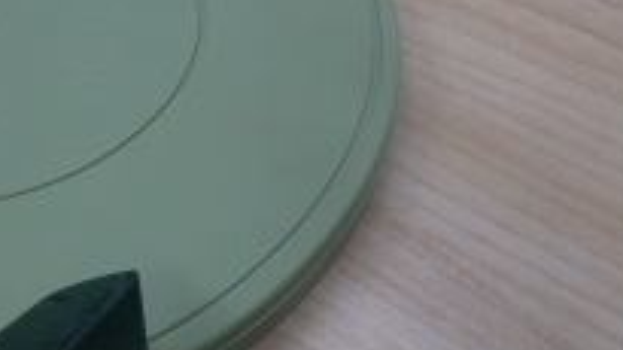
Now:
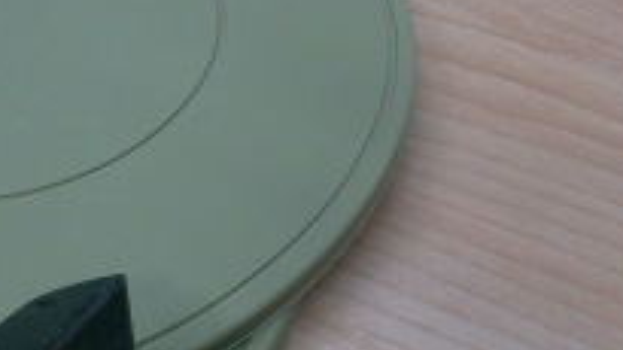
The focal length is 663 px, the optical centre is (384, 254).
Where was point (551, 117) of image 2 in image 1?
[616, 68]
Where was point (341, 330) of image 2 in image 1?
[404, 229]
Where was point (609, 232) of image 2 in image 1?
out of view
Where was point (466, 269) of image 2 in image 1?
[522, 192]
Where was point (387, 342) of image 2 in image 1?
[443, 245]
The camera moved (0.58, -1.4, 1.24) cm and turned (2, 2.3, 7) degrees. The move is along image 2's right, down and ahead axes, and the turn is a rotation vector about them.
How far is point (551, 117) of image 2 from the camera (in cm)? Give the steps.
Match in image 1: (616, 68)
Lens distortion: small
Without the rotation = (616, 68) rotated by (-2, -2.3, -7) degrees = (562, 70)
Disparity in y = 70 − 117 = -47 px
Pixels from centre = 70 − 254 = -184 px
Depth = (focal length × move down − pixels from centre × move ahead) / disparity = (663 × (-1.4) − (-184) × 1.24) / (-47) = (-928.2 − (-228.16)) / (-47) = -700.04 / (-47) = 14.9 cm
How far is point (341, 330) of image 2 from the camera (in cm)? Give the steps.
Match in image 1: (404, 229)
Lens distortion: small
Without the rotation = (404, 229) rotated by (-2, -2.3, -7) degrees = (376, 251)
Disparity in y = 251 − 330 = -79 px
Pixels from centre = 251 − 254 = -3 px
Depth = (focal length × move down − pixels from centre × move ahead) / disparity = (663 × (-1.4) − (-3) × 1.24) / (-79) = (-928.2 − (-3.72)) / (-79) = -924.48 / (-79) = 11.7 cm
